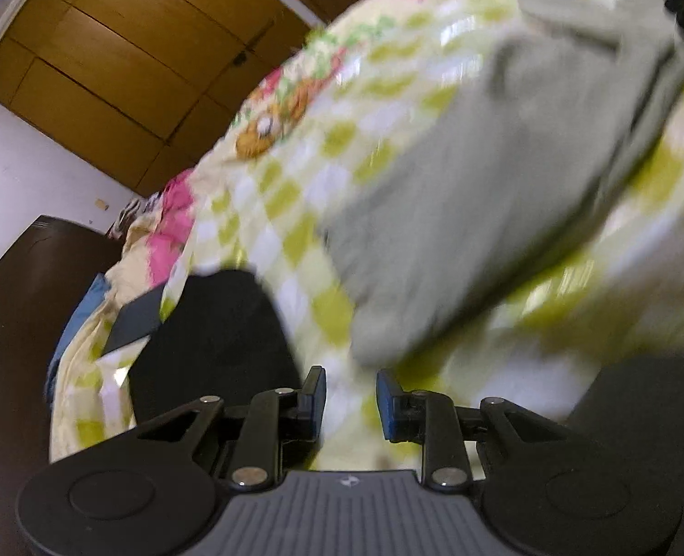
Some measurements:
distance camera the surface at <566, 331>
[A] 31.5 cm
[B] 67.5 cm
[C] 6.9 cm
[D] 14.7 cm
D
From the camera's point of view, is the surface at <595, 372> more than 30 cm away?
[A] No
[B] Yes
A
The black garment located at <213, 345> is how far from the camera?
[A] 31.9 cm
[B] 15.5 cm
A
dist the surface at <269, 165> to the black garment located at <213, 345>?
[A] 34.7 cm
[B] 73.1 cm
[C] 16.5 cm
A
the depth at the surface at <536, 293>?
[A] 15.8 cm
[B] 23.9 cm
A
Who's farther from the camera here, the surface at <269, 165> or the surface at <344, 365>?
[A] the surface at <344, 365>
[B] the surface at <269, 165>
B
